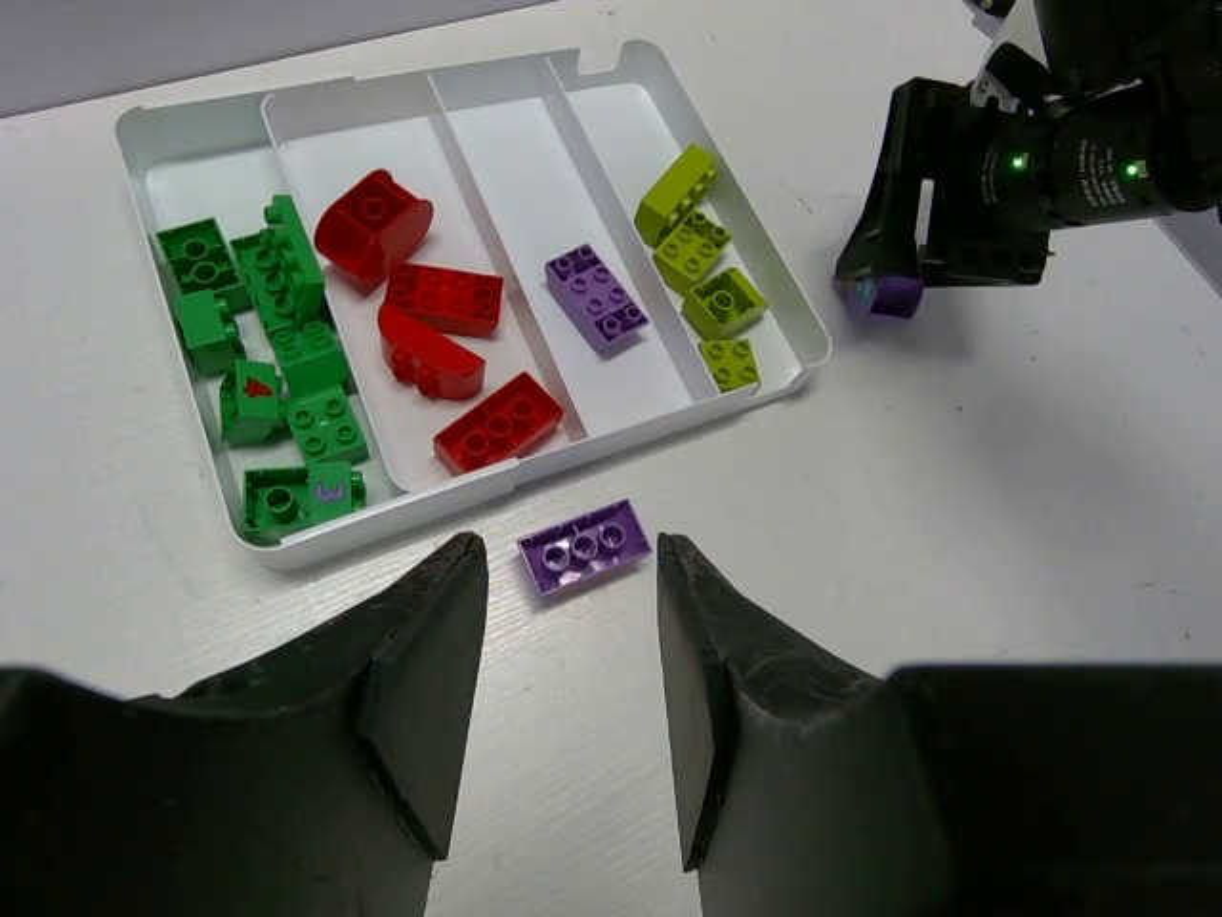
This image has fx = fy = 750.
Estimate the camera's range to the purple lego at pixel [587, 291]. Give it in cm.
approximately 43.8 centimetres
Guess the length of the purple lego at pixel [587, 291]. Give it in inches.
approximately 2.5 inches
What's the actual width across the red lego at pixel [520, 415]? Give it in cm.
approximately 3.5 centimetres
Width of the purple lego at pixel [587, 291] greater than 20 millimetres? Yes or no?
yes
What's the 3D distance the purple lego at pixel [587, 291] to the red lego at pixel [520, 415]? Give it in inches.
approximately 3.4 inches
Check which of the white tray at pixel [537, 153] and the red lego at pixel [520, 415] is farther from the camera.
the white tray
